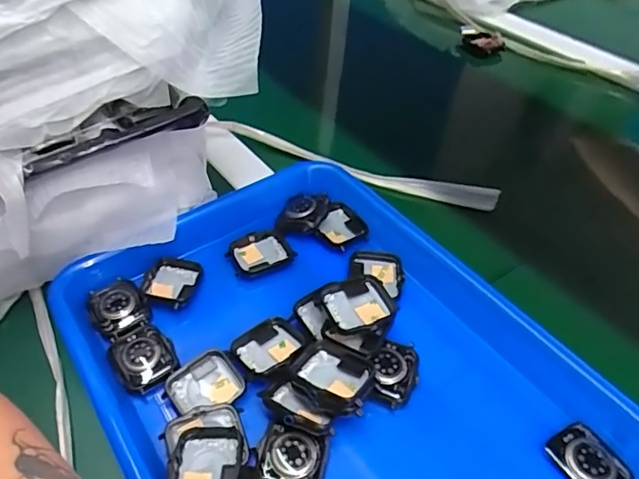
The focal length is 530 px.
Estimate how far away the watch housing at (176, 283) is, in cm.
38.2
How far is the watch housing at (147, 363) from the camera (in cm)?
34.2
